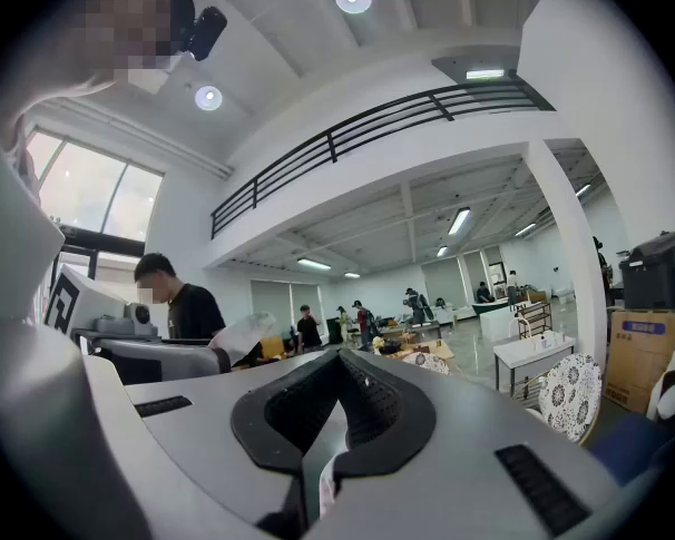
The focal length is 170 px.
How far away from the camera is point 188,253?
2744mm

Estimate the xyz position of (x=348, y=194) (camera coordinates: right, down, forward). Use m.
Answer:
(0.110, -0.784, 1.650)

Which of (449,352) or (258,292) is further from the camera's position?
(258,292)

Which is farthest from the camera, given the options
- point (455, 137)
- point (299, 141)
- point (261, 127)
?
point (261, 127)

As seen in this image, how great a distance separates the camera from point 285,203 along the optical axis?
1.987 m

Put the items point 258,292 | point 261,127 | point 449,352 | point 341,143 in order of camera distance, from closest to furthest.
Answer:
point 449,352 < point 341,143 < point 261,127 < point 258,292

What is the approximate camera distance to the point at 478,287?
494.1 centimetres

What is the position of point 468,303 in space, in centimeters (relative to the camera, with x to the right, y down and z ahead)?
(450.7, 115.8, 490.9)

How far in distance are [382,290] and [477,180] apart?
4184 mm

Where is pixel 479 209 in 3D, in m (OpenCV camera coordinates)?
(2.990, -1.261, 2.816)

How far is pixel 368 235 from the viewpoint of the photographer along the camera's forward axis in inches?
134.41

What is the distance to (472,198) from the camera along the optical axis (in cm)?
222.1

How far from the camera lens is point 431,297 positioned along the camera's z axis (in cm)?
544.8

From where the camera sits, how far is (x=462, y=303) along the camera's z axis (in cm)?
500.5

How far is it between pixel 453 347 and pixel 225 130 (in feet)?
24.233

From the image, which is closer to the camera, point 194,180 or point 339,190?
point 339,190

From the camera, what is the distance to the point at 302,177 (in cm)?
216.1

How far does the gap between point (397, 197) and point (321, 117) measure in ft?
6.398

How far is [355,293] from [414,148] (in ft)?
15.822

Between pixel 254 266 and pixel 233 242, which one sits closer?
pixel 233 242

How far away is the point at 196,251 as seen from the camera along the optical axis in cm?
289.9

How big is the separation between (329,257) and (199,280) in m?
3.040

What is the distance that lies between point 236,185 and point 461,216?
14.811ft
